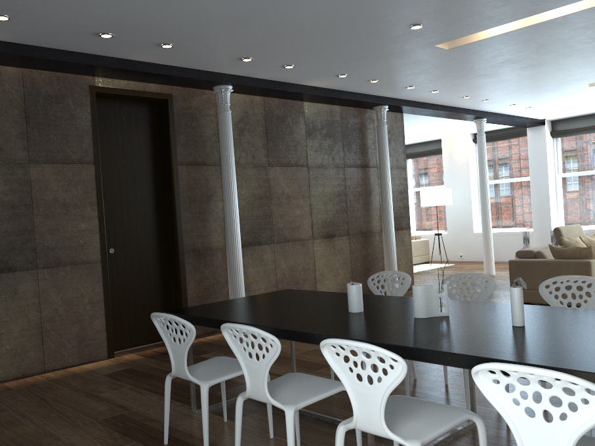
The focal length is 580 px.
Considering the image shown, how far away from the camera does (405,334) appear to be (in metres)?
2.78

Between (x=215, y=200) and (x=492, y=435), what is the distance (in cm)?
439

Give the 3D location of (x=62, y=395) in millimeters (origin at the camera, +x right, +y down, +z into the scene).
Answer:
(-1924, 1411, 4711)

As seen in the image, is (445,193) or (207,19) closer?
(207,19)

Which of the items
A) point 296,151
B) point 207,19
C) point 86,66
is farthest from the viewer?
point 296,151

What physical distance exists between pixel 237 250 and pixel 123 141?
1752 mm

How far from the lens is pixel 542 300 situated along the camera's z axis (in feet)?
23.8

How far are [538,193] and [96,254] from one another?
981 cm

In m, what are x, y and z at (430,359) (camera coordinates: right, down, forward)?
(0.56, 0.58, 2.46)

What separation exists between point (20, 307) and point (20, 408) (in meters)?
1.22

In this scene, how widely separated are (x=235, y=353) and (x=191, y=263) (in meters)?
3.83

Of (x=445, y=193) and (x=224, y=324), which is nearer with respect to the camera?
(x=224, y=324)

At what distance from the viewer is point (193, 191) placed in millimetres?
6706

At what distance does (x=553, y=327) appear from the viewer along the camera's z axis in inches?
108

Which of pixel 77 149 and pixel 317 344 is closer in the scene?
pixel 317 344

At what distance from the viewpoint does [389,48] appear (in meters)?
6.06

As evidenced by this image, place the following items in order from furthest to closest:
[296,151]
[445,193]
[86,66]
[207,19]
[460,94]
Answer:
[445,193] > [460,94] > [296,151] > [86,66] > [207,19]

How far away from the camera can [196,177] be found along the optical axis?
674 cm

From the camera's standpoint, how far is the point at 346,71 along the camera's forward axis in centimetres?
690

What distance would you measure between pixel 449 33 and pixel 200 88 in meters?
2.81

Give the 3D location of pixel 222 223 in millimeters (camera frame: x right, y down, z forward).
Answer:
(-908, 4, 6976)

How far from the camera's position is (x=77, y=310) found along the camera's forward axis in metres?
5.71

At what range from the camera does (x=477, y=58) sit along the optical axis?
22.1 feet
